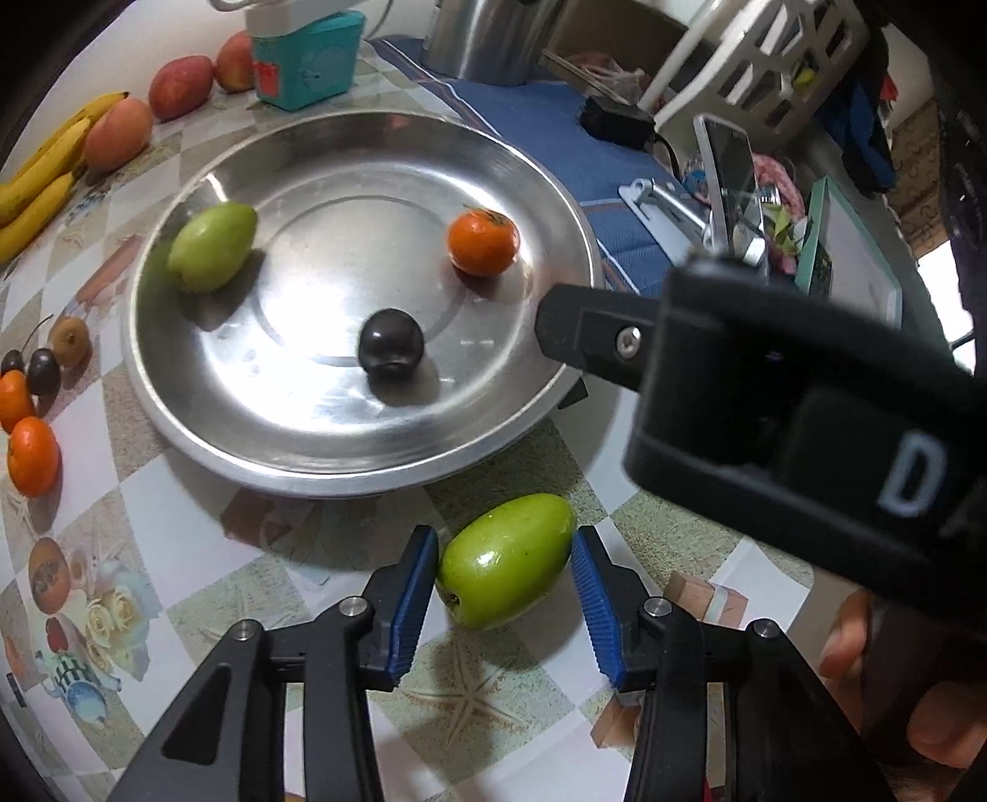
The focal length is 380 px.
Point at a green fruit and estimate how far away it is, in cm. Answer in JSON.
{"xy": [505, 561], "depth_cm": 11.2}
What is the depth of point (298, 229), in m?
0.165
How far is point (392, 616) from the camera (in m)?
0.075
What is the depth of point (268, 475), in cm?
10.6
